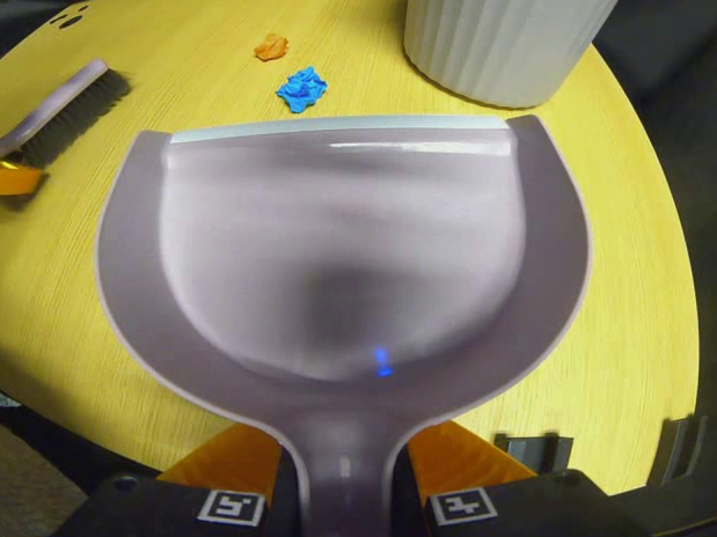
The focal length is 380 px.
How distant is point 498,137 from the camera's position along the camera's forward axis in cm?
16.8

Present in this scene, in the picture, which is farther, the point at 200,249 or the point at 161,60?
the point at 161,60

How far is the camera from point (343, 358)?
158mm

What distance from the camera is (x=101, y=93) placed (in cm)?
28.6

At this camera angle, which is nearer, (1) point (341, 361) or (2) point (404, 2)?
(1) point (341, 361)

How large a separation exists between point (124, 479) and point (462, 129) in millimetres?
206

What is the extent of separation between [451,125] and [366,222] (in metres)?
0.069

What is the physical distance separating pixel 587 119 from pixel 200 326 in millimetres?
425

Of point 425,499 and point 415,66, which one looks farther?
point 415,66

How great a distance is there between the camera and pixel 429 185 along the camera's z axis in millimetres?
171

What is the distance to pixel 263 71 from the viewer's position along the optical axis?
13.04 inches

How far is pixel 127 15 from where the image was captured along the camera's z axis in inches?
15.65

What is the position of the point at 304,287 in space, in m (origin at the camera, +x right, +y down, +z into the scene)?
(-0.025, 0.010, 0.166)

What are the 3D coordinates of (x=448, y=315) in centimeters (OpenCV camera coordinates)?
(4.0, 2.4, 16.1)

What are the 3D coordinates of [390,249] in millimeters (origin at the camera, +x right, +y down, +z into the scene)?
(15, -10, 170)

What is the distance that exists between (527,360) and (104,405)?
10.53 inches

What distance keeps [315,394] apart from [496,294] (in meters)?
0.093

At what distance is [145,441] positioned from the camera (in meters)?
0.198

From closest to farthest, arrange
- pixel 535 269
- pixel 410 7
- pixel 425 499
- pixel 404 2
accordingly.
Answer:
pixel 425 499 → pixel 535 269 → pixel 410 7 → pixel 404 2

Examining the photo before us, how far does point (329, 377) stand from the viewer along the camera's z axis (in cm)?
15.3

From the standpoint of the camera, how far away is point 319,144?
0.164 metres

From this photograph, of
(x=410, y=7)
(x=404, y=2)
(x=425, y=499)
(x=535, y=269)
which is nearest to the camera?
(x=425, y=499)

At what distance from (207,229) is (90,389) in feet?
0.591
